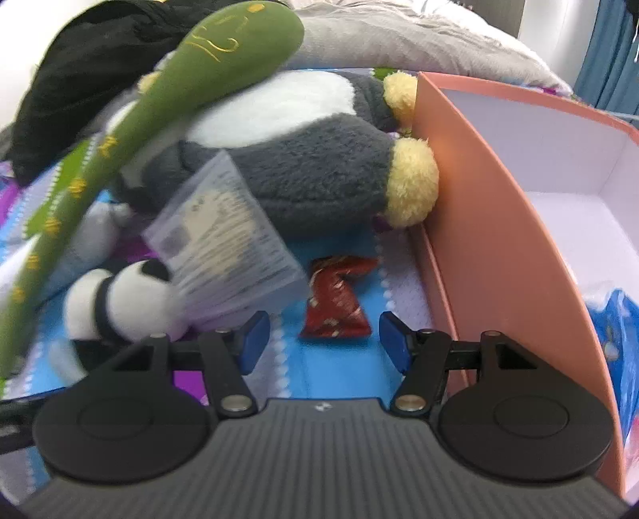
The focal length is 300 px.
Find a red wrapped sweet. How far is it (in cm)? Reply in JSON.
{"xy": [338, 298], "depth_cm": 17.9}
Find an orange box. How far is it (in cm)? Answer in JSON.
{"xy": [479, 223], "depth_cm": 13.0}
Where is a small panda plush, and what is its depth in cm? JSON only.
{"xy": [119, 303], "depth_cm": 14.3}
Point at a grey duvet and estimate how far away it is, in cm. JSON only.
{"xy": [399, 36], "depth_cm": 37.2}
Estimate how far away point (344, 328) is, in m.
0.18
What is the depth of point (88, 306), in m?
0.14
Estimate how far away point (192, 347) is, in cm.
8.4
